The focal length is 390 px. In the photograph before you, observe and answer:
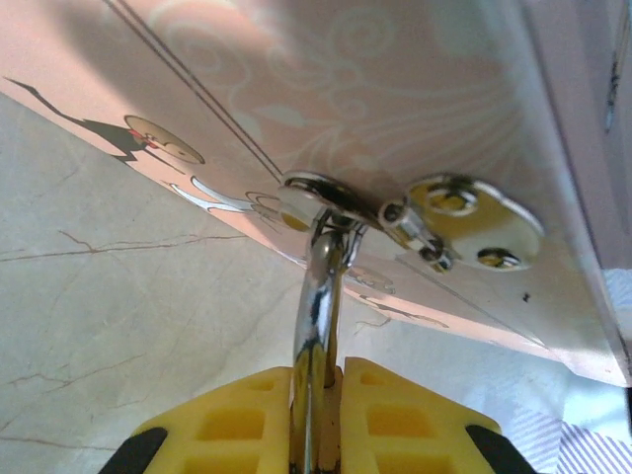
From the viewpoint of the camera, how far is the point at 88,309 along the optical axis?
8.6 cm

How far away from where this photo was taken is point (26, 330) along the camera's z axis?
0.078 metres

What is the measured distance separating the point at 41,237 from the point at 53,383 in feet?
0.103

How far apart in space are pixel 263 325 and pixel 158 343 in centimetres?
3.4

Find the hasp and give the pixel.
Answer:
(316,197)

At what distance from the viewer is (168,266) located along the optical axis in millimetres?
98

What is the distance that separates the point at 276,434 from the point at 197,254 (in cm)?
5.6

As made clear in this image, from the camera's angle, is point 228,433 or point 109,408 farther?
point 109,408

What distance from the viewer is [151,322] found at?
96 mm

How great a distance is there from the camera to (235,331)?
115 millimetres

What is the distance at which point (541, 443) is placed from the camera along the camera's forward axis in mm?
421

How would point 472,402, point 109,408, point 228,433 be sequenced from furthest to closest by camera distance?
point 472,402 → point 109,408 → point 228,433

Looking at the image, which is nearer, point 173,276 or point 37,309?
point 37,309

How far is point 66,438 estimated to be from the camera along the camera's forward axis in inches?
3.33

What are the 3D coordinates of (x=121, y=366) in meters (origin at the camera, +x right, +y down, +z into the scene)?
(-0.045, 0.031, 0.092)

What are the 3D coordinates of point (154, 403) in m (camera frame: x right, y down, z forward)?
(-0.040, 0.042, 0.098)

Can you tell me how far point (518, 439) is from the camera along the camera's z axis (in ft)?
1.151

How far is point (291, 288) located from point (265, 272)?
1.3 cm
